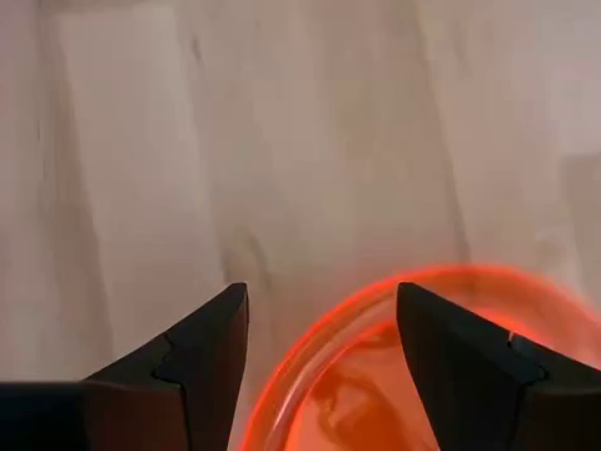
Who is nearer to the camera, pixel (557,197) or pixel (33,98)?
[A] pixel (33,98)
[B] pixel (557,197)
[A] pixel (33,98)
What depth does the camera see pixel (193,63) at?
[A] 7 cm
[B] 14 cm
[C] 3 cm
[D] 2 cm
[B] 14 cm
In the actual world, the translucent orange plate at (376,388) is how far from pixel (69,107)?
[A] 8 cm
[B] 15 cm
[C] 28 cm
[B] 15 cm
